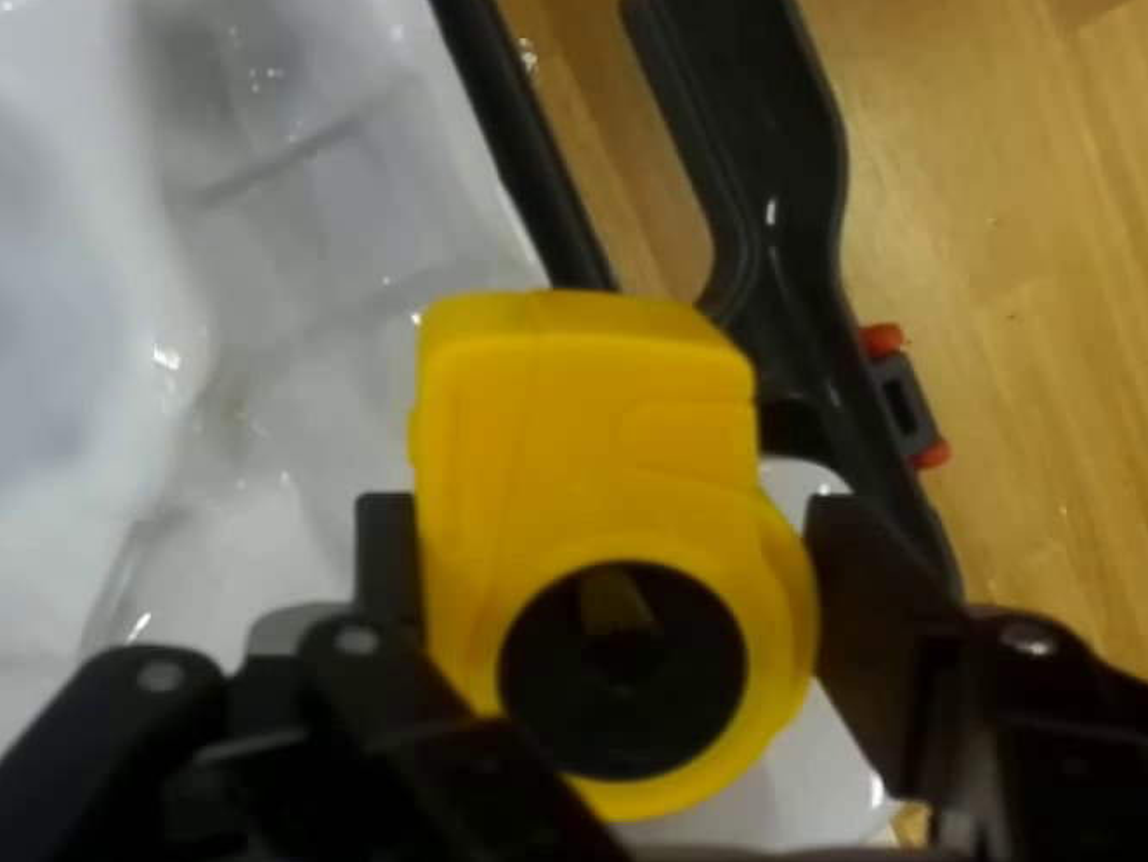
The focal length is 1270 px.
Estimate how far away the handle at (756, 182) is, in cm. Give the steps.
Physical size ≈ 2.3 cm
Edge pixels: (700, 202), (847, 151)
Size in the image = sqrt((847 - 700)^2 + (202 - 151)^2) = 156 px
Depth = focal length * physical size / size in the image = 1270 * 2.3 / 156 = 18.7 cm
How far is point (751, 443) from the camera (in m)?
0.159
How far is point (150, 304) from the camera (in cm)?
17.0
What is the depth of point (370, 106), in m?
0.187
